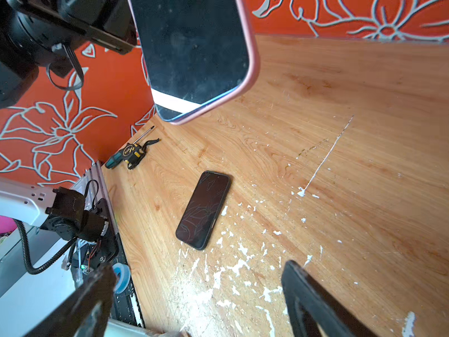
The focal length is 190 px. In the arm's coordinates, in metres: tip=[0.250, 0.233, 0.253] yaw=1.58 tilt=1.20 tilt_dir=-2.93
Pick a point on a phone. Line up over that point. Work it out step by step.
Phone: pixel (203, 210)
Where the gripper would land: (277, 306)
Error right in the picture ≈ -0.105 m
Error up in the picture ≈ 0.153 m
Picture right, in the arm's axes = (cos(yaw), sin(yaw)) = (cos(1.58), sin(1.58)) = (-0.009, 1.000)
Picture up, in the arm's axes = (-sin(yaw), cos(yaw)) = (-1.000, -0.009)
Move = error right * picture right + error up * picture up = -0.105 * (-0.009, 1.000) + 0.153 * (-1.000, -0.009) = (-0.152, -0.106) m
Goal = tip + move = (0.250, 0.233) + (-0.152, -0.106) = (0.098, 0.127) m
Length of the move = sqrt((-0.152)^2 + (-0.106)^2) = 0.185 m
Lined up to begin with (within 0.02 m)? 0.185 >= 0.02, so no
